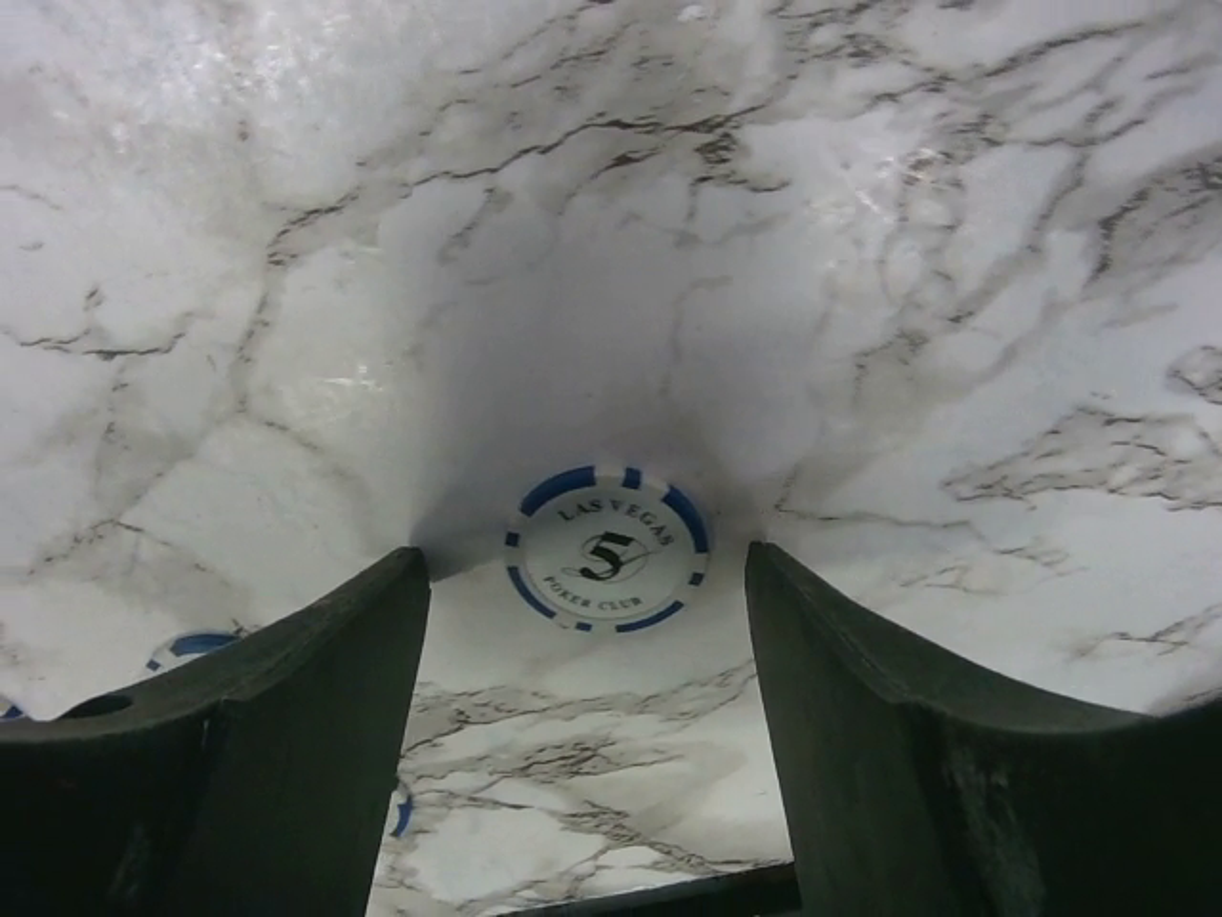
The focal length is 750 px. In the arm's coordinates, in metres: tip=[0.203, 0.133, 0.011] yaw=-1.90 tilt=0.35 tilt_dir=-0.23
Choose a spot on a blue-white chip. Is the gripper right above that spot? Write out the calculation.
Blue-white chip: at (608, 545)
Going straight down, the gripper lands at: (586, 554)
Error right in the image ≈ 0.004 m
Error up in the image ≈ 0.003 m
Image right, in the arm's axes = (cos(yaw), sin(yaw)) = (cos(-1.90), sin(-1.90)) = (-0.323, -0.946)
Image up, in the arm's axes = (-sin(yaw), cos(yaw)) = (0.946, -0.323)
Move = error right × image right + error up × image up = 0.004 × (-0.323, -0.946) + 0.003 × (0.946, -0.323) = (0.002, -0.005) m
Target = tip + move = (0.203, 0.133) + (0.002, -0.005) = (0.205, 0.128) m
Length of the move = √(0.002² + (-0.005)²) = 0.005 m
Lined up (within 0.02 m)? 0.005 < 0.02, so yes
